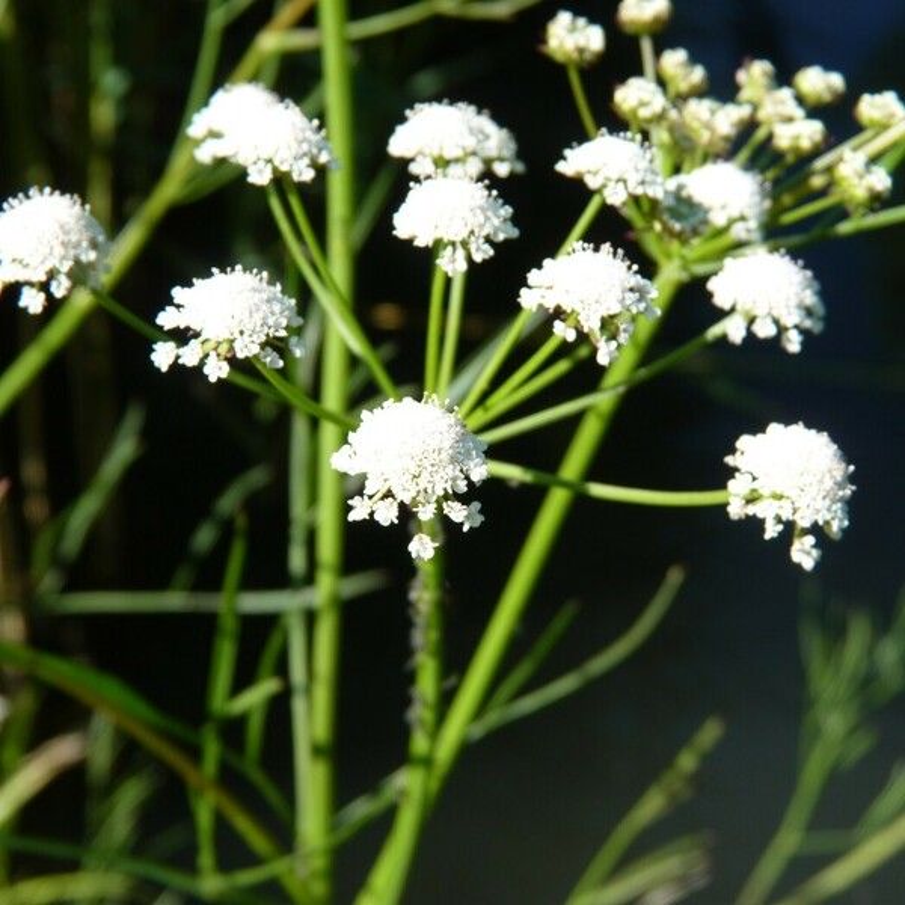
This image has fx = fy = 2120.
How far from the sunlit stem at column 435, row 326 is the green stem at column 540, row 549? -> My estimate is 2.8 cm.
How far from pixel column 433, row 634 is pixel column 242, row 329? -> My estimate is 3.1 cm.
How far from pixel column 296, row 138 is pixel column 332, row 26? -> My estimate is 1.7 cm.
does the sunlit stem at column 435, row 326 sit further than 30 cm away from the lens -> Nope
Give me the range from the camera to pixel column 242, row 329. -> Pixel column 242, row 329 sits about 17.2 cm away.
